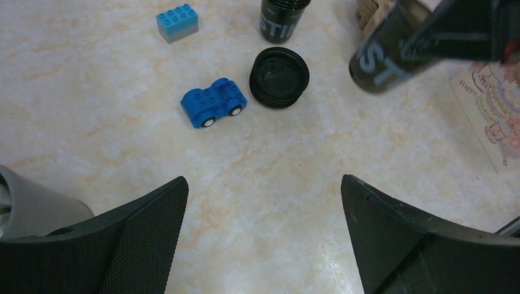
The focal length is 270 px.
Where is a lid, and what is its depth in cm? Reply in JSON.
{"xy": [278, 78], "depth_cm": 43.2}
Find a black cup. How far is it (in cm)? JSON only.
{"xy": [282, 11], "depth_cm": 43.9}
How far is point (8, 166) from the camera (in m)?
0.35
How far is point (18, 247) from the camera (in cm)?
4.7
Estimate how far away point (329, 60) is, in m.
0.53
